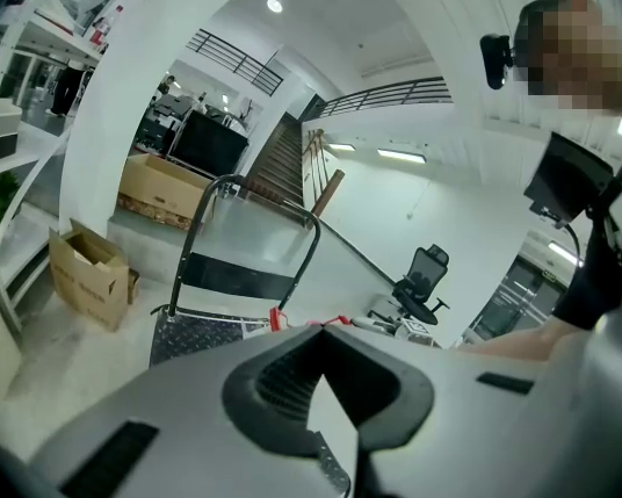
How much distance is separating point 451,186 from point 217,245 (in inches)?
146.13

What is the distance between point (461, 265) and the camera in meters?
2.193

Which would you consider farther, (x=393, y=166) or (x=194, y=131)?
(x=393, y=166)

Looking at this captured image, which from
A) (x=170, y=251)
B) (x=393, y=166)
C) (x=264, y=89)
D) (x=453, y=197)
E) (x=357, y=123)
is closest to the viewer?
(x=170, y=251)

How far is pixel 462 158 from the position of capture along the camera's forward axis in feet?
7.193

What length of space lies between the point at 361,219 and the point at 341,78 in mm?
6087

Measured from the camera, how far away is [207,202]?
534 mm

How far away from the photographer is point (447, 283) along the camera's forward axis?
2302 millimetres

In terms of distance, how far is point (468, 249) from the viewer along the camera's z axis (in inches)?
84.91

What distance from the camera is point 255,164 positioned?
96.22 inches

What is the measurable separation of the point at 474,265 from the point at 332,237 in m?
2.867

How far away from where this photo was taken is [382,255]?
3.393 metres

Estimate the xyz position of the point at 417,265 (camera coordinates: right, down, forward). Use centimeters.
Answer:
(131.5, 21.5, 195.6)

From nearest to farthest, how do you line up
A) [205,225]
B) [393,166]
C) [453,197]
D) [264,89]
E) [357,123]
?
[205,225]
[453,197]
[357,123]
[393,166]
[264,89]

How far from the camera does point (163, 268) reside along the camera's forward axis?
872 mm

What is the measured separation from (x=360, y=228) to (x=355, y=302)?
2.446 m

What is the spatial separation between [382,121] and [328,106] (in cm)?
415.9

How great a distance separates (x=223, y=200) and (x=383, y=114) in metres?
3.120

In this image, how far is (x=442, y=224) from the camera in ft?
8.460

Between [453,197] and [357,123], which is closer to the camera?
[453,197]

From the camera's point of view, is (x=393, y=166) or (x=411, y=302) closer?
(x=411, y=302)

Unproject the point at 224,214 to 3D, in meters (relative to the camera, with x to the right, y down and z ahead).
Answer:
(-0.928, -0.364, 1.765)

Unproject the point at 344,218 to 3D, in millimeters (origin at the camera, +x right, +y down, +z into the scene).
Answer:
(881, -808, 4573)
